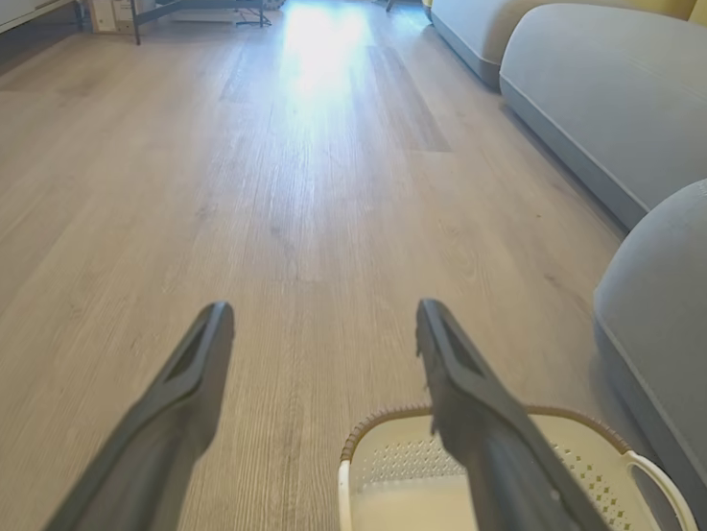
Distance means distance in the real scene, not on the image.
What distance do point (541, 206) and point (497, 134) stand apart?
0.449 meters

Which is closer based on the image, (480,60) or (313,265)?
(313,265)

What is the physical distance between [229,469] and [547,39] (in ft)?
4.552

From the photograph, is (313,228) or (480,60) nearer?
(313,228)

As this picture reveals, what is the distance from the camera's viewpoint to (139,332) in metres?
0.714

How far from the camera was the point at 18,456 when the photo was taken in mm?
543

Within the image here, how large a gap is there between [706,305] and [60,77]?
1.960 m

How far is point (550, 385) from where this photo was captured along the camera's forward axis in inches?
27.65

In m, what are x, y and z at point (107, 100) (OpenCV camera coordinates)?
(-0.801, -0.537, 1.480)

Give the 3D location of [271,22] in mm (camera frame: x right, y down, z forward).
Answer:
(-468, -1380, 2612)

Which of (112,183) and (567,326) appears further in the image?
(112,183)

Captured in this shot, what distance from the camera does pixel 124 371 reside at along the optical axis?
65.6 centimetres

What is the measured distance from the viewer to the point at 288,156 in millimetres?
1253

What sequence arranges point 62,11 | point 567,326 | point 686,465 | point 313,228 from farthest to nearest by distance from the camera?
point 62,11 → point 313,228 → point 567,326 → point 686,465

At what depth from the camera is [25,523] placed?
486mm

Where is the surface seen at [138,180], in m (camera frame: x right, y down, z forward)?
(-0.509, -0.202, 1.085)

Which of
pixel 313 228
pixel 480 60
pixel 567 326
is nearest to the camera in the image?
pixel 567 326

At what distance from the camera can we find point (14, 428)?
57.1cm

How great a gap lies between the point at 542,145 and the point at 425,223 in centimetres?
65.6

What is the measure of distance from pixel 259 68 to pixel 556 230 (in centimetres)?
136.9

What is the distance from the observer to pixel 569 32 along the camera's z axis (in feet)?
4.138

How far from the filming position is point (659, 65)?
959 millimetres

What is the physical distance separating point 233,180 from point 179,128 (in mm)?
360
